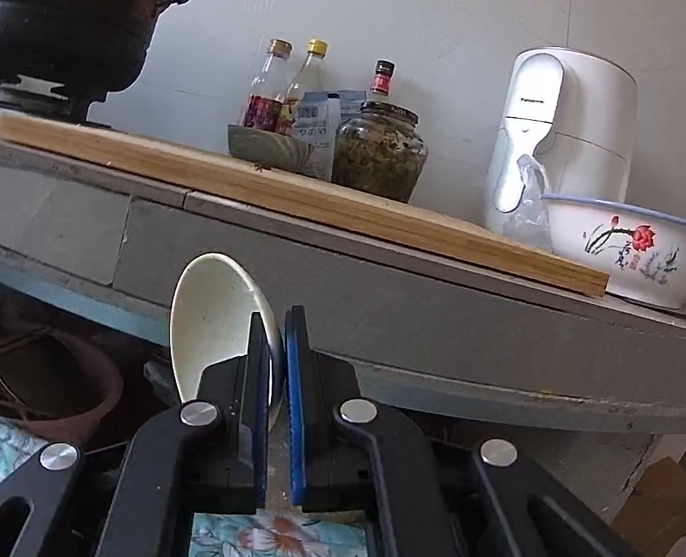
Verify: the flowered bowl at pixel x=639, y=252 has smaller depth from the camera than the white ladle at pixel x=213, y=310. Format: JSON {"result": false}
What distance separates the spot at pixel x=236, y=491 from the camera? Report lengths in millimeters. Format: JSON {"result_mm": 71}
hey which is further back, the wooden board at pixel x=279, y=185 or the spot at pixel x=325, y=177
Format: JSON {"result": "spot at pixel x=325, y=177"}
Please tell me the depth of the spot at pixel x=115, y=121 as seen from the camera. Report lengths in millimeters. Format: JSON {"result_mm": 754}
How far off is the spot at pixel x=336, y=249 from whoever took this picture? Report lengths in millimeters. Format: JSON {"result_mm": 248}
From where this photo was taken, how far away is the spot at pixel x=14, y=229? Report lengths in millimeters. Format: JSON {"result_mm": 233}
